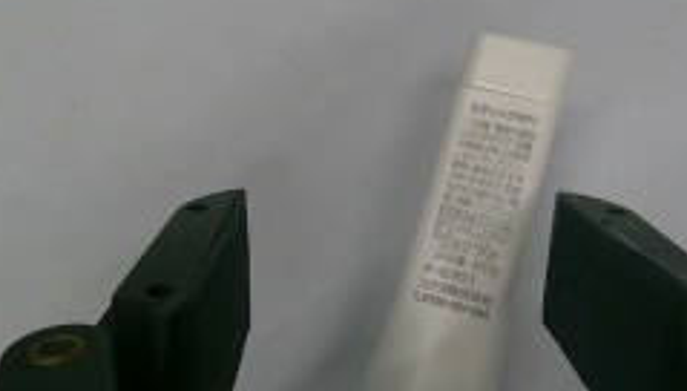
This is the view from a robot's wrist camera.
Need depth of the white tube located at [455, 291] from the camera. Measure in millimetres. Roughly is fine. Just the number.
109

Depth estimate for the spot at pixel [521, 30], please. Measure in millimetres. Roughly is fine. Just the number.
138

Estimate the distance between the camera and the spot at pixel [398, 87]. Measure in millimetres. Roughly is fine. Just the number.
139

